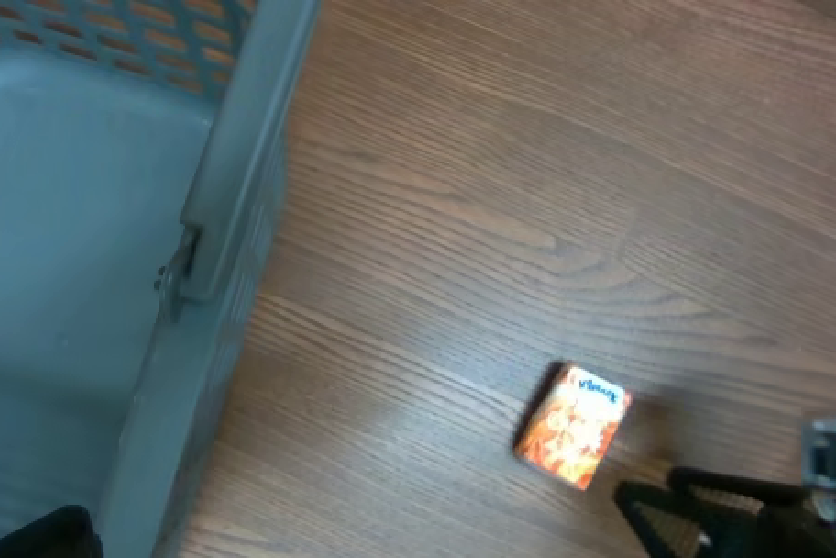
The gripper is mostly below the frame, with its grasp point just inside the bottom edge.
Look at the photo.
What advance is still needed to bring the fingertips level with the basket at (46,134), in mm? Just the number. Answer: 354
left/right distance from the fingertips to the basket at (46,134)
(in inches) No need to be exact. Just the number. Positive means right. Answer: -9
